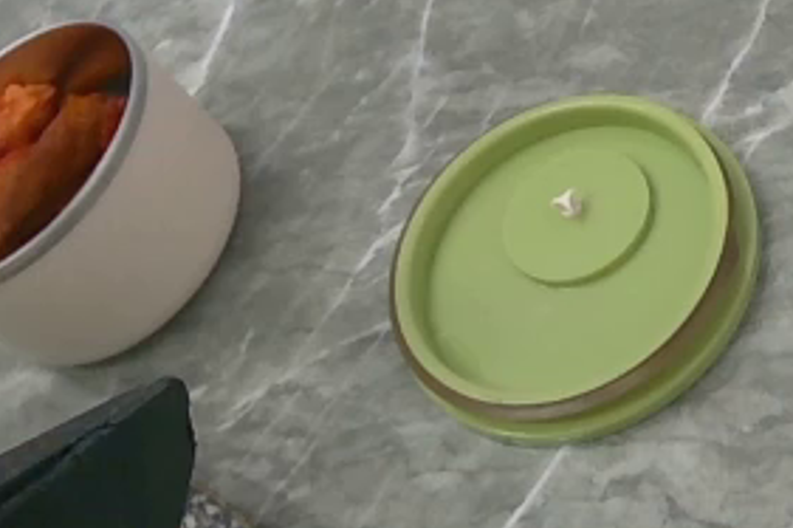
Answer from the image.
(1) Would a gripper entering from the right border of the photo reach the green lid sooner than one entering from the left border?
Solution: yes
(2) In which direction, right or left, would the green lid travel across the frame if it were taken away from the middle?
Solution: right
